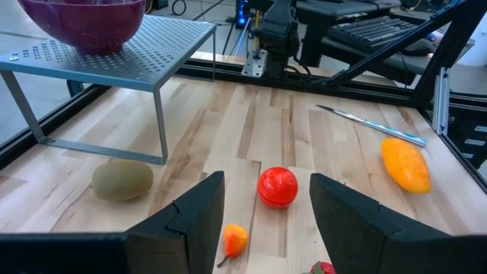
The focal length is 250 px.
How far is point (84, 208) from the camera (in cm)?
30.7
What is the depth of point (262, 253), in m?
0.282
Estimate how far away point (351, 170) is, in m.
0.408
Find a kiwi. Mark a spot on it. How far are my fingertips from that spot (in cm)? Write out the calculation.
Where the fingertips would meet: at (268, 182), depth ~ 11.0 cm
Kiwi: at (122, 178), depth ~ 29.7 cm
Forward = object depth - fingertip depth = 29.7 - 11.0 = 18.7 cm
Right of the fingertips ~ -15.9 cm
Down from the fingertips ~ 2.8 cm
Total distance = sqrt(forward**2 + right**2 + down**2) = sqrt(18.7**2 + (-15.9)**2 + 2.8**2) = 24.7 cm
